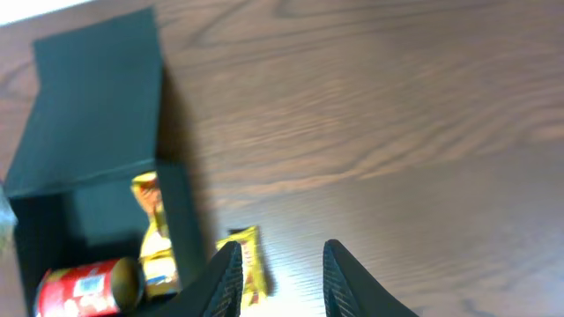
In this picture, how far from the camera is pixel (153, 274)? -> Close to 0.378m.
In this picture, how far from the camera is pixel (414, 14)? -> Close to 0.392m.
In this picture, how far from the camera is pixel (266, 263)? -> Close to 0.395m.
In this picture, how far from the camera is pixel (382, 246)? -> Close to 0.382m.
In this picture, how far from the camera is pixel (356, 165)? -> Close to 0.390m.
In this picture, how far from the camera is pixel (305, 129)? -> Close to 0.398m.
